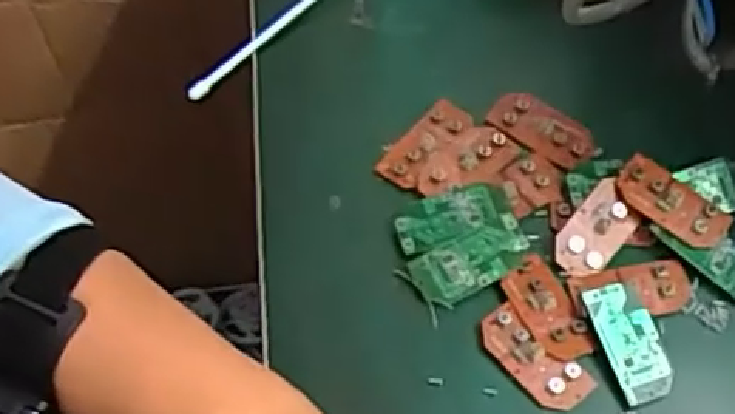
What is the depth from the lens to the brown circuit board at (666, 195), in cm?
49.9
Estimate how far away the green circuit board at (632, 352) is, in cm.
47.3
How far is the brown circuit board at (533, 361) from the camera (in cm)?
46.8
